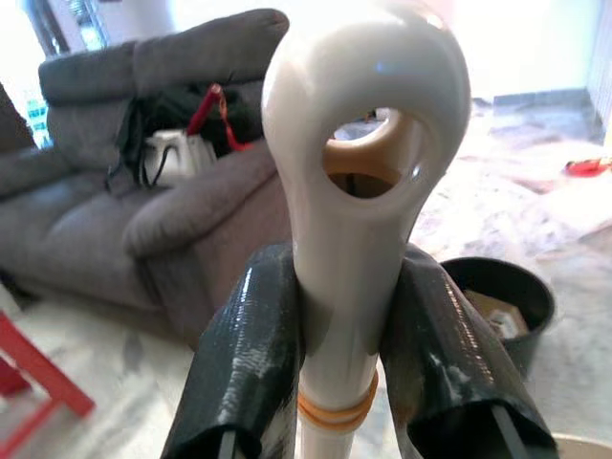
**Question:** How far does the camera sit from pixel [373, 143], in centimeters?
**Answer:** 6.9

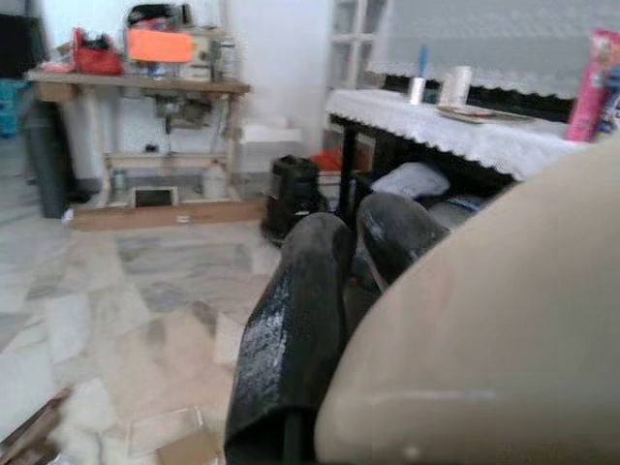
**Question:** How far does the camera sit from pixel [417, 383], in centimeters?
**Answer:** 6.5

